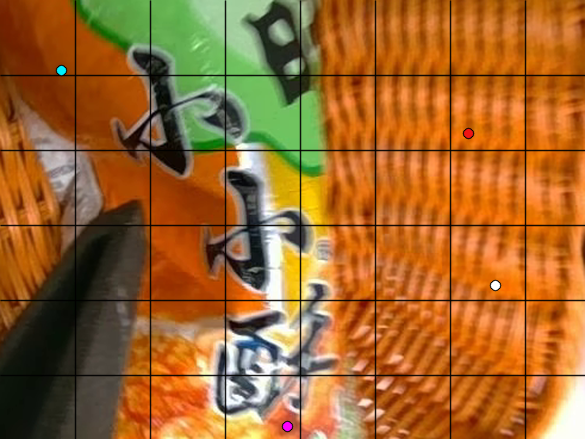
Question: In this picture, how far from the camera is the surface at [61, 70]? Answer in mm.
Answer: 144 millimeters

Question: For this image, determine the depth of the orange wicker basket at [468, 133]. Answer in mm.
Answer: 229 millimeters

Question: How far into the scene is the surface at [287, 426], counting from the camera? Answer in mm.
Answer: 166 millimeters

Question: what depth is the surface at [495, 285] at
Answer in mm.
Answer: 247 millimeters

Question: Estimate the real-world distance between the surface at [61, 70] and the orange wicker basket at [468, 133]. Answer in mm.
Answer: 127 millimeters

